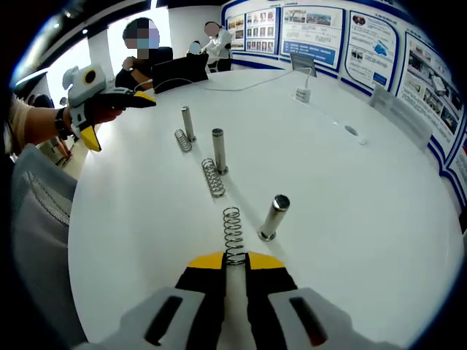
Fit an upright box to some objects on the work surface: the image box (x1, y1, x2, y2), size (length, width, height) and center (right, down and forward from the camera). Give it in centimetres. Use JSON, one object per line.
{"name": "silver metal pin", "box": [258, 195, 290, 241], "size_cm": [1.2, 1.1, 5.7], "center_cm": [2.9, 3.7, 11.2]}

